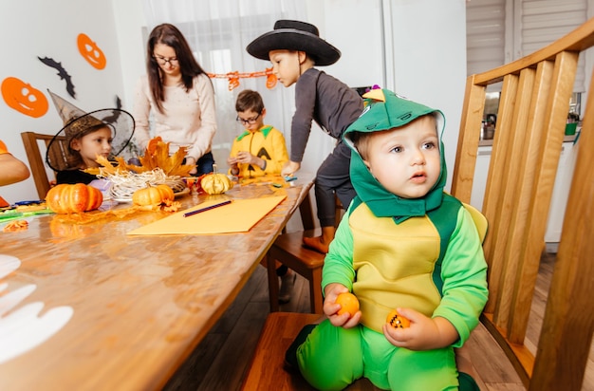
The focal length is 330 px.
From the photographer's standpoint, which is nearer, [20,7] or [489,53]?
[20,7]

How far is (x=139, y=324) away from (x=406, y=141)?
0.56 m

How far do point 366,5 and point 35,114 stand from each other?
2505 mm

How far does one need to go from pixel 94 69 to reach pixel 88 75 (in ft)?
0.27

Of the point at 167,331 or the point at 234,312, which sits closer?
the point at 167,331

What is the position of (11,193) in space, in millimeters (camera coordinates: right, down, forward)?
(-1758, -15, 2043)

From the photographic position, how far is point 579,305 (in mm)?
432

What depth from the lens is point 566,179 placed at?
2.22 m

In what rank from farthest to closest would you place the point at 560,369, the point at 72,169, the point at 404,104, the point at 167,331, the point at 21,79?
the point at 21,79, the point at 72,169, the point at 404,104, the point at 560,369, the point at 167,331

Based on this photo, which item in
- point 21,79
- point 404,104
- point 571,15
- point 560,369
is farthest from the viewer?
point 571,15

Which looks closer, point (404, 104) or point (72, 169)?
point (404, 104)

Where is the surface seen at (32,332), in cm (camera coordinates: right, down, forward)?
(-21, 11, 27)

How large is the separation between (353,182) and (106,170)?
0.77m

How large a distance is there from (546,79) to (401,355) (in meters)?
0.54

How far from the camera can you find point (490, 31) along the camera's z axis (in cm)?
304

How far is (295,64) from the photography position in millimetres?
1577

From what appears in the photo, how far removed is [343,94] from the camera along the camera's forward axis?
5.05ft

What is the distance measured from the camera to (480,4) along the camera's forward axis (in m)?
3.02

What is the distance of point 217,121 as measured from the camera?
2.91 m

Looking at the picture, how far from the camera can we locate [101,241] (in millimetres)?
591

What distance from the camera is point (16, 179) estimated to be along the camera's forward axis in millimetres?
754

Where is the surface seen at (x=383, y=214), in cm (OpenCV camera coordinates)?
(17, 4, 66)

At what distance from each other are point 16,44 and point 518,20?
3892mm
